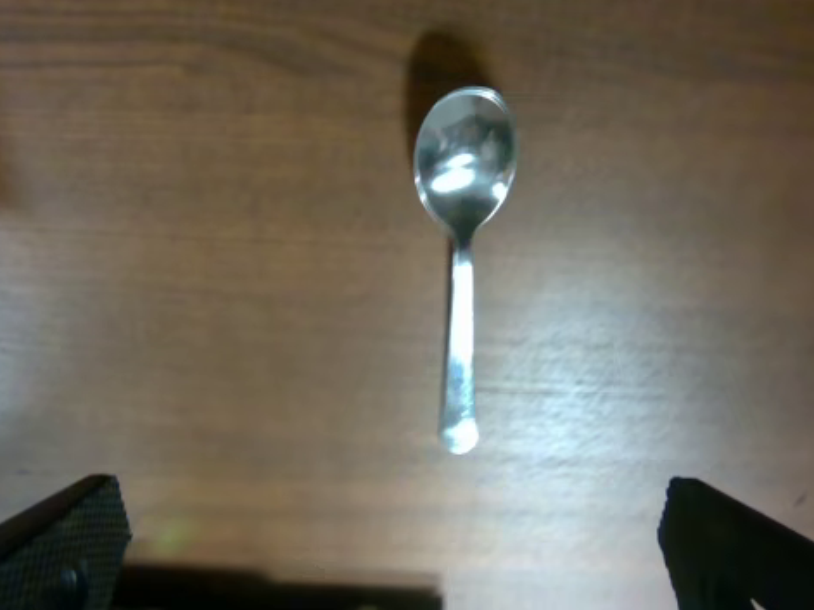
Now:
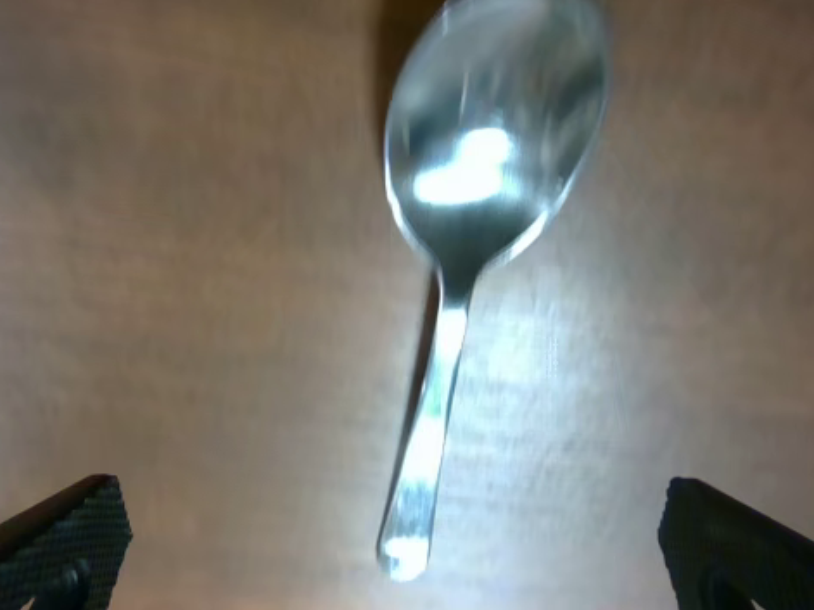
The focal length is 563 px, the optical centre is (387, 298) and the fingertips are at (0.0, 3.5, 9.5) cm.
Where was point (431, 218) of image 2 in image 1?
[444, 202]
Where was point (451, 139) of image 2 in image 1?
[445, 161]
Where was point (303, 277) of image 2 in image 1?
[380, 247]
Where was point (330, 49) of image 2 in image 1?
[383, 126]
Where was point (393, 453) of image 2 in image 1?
[442, 358]
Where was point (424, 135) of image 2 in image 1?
[433, 160]
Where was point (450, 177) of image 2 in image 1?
[449, 179]
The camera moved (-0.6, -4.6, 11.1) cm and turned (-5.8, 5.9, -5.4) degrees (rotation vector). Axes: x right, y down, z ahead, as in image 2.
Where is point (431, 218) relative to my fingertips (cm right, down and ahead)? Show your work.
Match in image 1: (444, 202)
Lens distortion: small
With the camera's turn undone = (444, 202) rotated by (5.8, -5.9, 5.4) degrees = (398, 146)
Shift in y = 146 - 218 = -72 px
Pixels from centre = 146 - 298 = -152 px
Depth = (focal length × move down - pixels from centre × move ahead) / shift = (563 × (-4.6) - (-152) × 11.1) / (-72) = (-2589.8 - (-1687.2)) / (-72) = -902.6 / (-72) = 12.5 cm
Right of the camera = (x - centre x) × depth / focal length = (431 - 387) × 12.5 / 563 = 1.0 cm
Down from the camera = (y - centre y) × depth / focal length = (218 - 298) × 12.5 / 563 = -1.8 cm
From the fingertips = (right, down, depth) - fingertips = (1.0, -1.8, 12.5) - (0.0, 3.5, 9.5) = (1.0, -5.3, 3.0) cm
If I closed now, would that point be between the fingertips? no
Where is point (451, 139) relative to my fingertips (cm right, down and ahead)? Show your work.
Match in image 1: (445, 161)
Lens distortion: small
With the camera's turn undone = (445, 161) rotated by (5.8, -5.9, 5.4) degrees = (403, 104)
Shift in x = 403 - 451 = -48 px
Pixels from centre = 403 - 387 = 16 px
Depth = (focal length × move right - pixels from centre × move ahead) / shift = (563 × (-0.6) - 16 × 11.1) / (-48) = (-337.8 - 177.6) / (-48) = -515.4 / (-48) = 10.7 cm
Right of the camera = (x - centre x) × depth / focal length = (451 - 387) × 10.7 / 563 = 1.2 cm
Down from the camera = (y - centre y) × depth / focal length = (139 - 298) × 10.7 / 563 = -3.0 cm
From the fingertips = (right, down, depth) - fingertips = (1.2, -3.0, 10.7) - (0.0, 3.5, 9.5) = (1.2, -6.5, 1.2) cm
If I closed now, would that point be between the fingertips? no
